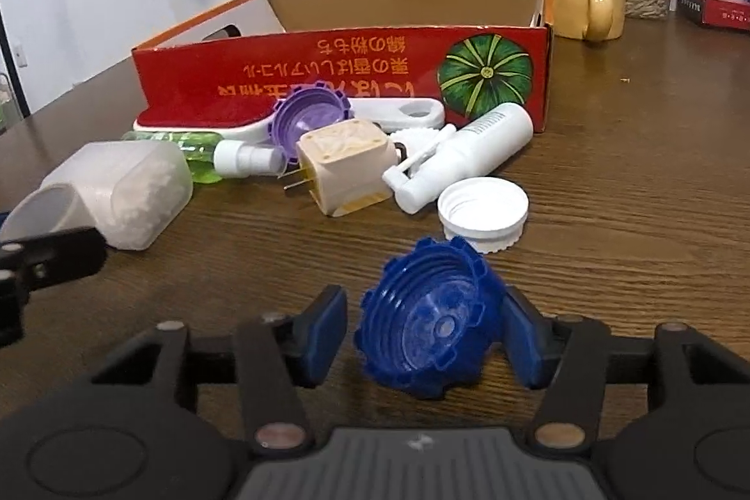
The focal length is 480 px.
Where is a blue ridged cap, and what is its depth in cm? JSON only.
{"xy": [431, 327], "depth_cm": 13.6}
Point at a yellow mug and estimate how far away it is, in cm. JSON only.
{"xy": [588, 0], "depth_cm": 43.7}
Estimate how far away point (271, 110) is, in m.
0.302
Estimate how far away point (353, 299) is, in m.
0.195
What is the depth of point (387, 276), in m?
0.147
